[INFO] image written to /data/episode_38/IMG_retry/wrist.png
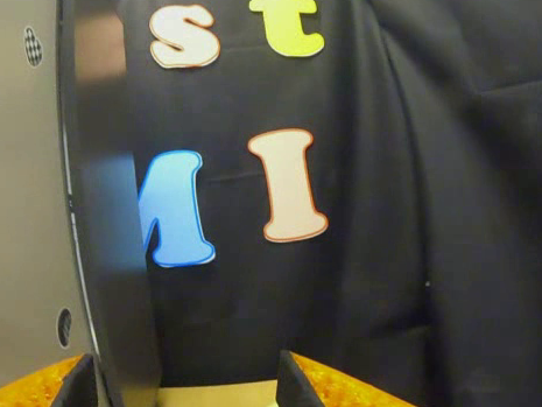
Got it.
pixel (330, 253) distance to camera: 841 millimetres.
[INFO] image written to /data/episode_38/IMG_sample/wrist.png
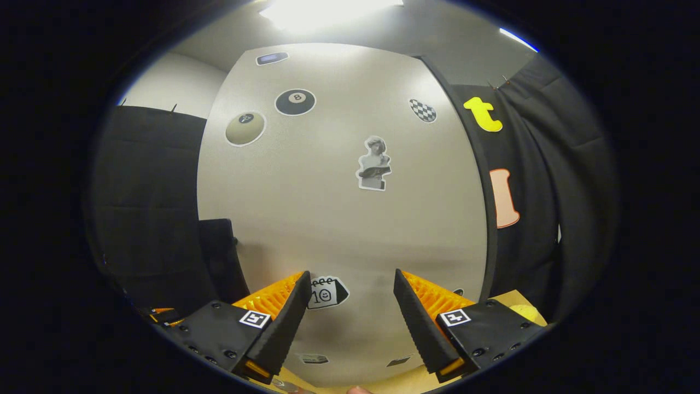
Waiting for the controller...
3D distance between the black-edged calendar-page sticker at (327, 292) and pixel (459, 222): 173 millimetres.
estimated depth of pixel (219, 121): 129 millimetres.
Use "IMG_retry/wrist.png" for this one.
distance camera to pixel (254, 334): 820 millimetres.
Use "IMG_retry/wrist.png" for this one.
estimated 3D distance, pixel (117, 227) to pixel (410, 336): 749 millimetres.
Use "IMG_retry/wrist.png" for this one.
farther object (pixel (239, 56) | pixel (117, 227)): Pixel (239, 56).
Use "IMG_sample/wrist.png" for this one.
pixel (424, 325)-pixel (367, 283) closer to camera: Pixel (424, 325).
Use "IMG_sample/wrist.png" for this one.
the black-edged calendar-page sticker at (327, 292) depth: 143 millimetres.
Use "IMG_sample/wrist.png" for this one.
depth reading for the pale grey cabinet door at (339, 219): 155 millimetres.
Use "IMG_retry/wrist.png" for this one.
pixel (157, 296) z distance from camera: 778 millimetres.
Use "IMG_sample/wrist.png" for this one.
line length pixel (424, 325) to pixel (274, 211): 145 millimetres.
